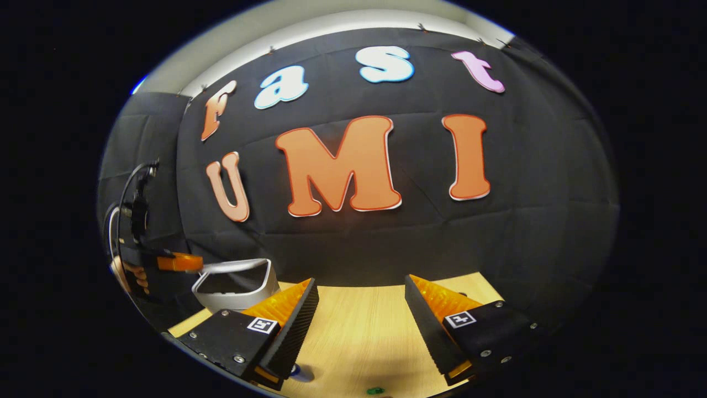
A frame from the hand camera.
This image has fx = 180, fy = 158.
distance camera to the wooden desktop at pixel (359, 337) (cm): 38
the spot at pixel (483, 224) depth estimate (cm): 50
distance camera to the spot at pixel (348, 74) (cm): 43
distance from camera to the spot at pixel (367, 203) (cm): 53
the spot at pixel (230, 119) depth (cm): 47
range to the spot at pixel (325, 144) (cm): 50
